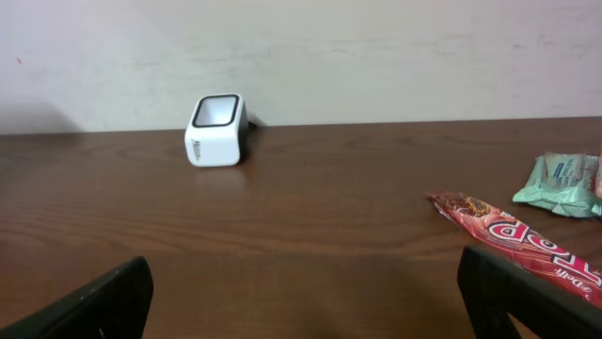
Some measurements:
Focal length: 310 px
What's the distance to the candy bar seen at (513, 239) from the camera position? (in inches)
11.7

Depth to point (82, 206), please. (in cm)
44.5

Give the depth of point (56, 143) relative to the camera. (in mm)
668

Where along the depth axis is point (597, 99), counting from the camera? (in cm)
53.0

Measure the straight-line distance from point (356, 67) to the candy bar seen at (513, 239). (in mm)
379

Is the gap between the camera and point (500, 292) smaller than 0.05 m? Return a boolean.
False

